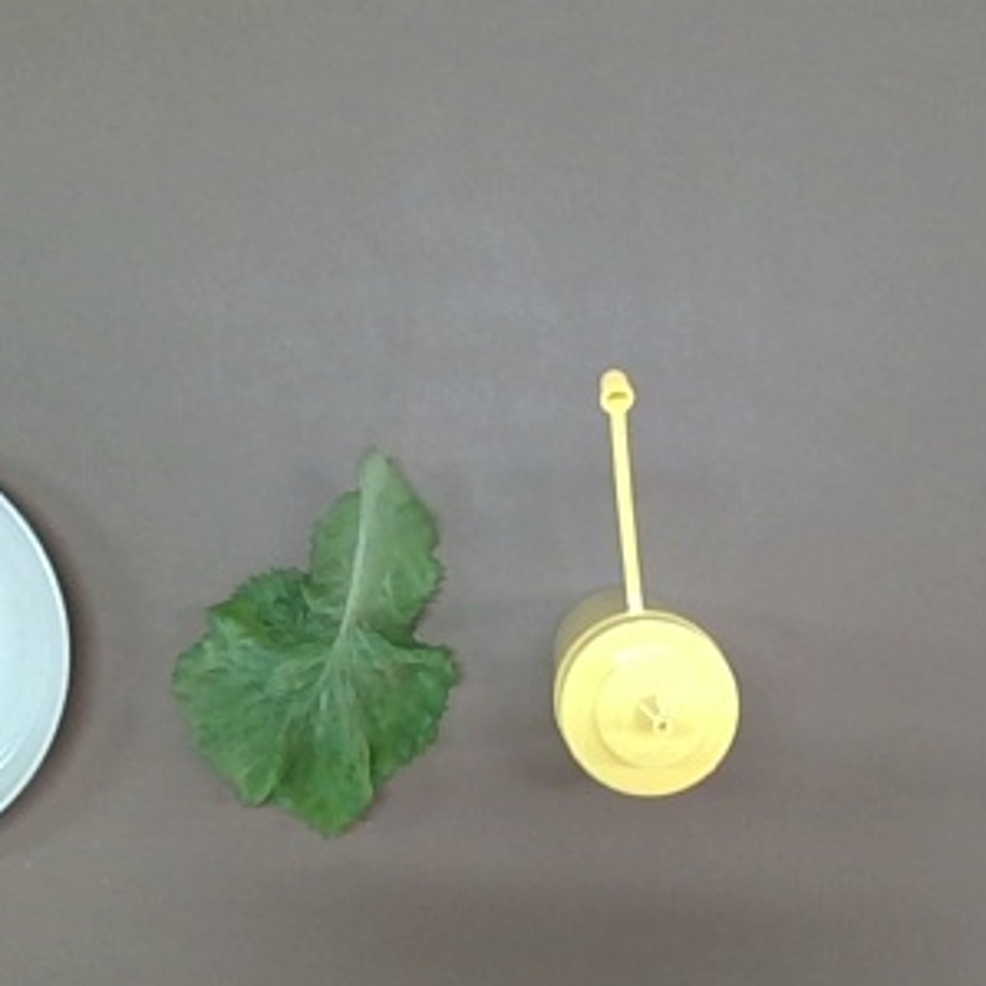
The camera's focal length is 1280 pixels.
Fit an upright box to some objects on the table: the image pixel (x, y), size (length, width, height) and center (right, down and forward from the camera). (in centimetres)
1. green lettuce leaf: [314, 687]; [15.2, 11.1, 2.0]; [-6.9, 7.5, 58.7] cm

